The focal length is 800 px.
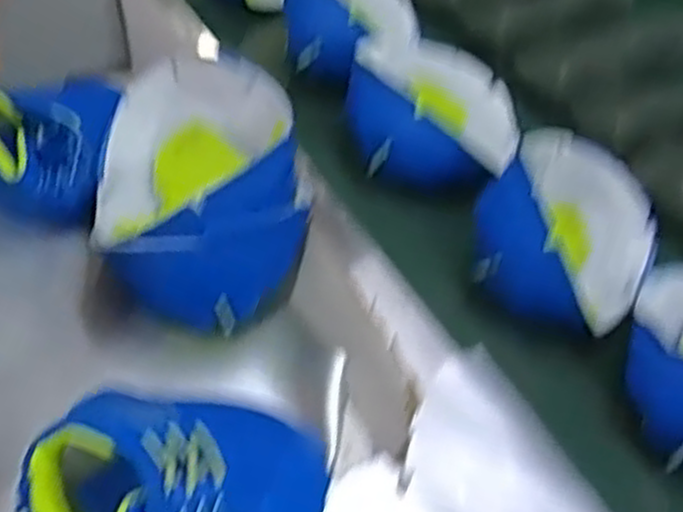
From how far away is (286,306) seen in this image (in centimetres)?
64.8

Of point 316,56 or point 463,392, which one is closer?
point 463,392

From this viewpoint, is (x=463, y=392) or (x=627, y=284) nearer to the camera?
(x=463, y=392)

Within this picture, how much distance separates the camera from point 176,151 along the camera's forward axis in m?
0.659

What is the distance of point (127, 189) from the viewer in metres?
0.664

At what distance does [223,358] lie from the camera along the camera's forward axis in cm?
63.6

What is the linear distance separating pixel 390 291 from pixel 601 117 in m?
0.338

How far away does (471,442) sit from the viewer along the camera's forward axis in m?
0.605

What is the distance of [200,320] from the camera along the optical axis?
2.010 feet

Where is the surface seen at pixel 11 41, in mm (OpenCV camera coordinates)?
(-329, -214, 787)

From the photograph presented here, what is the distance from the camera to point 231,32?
95.3cm

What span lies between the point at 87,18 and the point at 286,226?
0.370 metres

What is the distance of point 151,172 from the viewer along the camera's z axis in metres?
0.667

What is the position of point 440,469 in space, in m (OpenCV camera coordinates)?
(0.073, 0.157, 0.589)

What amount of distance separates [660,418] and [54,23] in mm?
669

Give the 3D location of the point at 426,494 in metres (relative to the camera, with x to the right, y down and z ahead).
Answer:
(0.061, 0.172, 0.577)

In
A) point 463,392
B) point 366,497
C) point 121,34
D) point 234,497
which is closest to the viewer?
point 234,497

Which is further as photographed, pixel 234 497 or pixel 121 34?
pixel 121 34

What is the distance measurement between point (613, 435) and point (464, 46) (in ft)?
1.612

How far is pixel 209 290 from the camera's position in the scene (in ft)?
1.949

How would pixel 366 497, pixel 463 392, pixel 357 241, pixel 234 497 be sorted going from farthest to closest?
1. pixel 357 241
2. pixel 463 392
3. pixel 366 497
4. pixel 234 497

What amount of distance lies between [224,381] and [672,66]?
2.017 feet

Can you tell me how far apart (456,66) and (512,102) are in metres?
0.080
